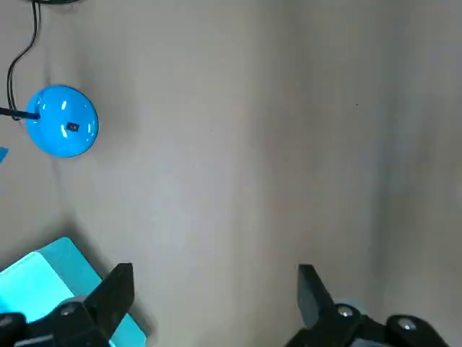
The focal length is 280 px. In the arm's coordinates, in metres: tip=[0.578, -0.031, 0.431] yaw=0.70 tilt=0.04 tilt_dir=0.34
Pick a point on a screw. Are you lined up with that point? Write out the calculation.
Screw: at (405, 323)
Where the gripper would land: (224, 172)
Offset right in the image ≈ 0.062 m
Offset up in the image ≈ 0.013 m (as if seen from straight overhead; perspective puts the point's pixel below the landing spot)
Image right, in the arm's axes = (cos(yaw), sin(yaw)) = (cos(0.70), sin(0.70)) = (0.765, 0.644)
Image up, in the arm's axes = (-sin(yaw), cos(yaw)) = (-0.644, 0.765)
Move = offset right * image right + offset up * image up = 0.062 * (0.765, 0.644) + 0.013 * (-0.644, 0.765) = (0.039, 0.050) m
New position = tip + move = (0.578, -0.031) + (0.039, 0.050) = (0.617, 0.019) m
Length of the move = sqrt(0.039^2 + 0.050^2) = 0.063 m
Lined up (within 0.02 m)? 0.063 >= 0.02, so no
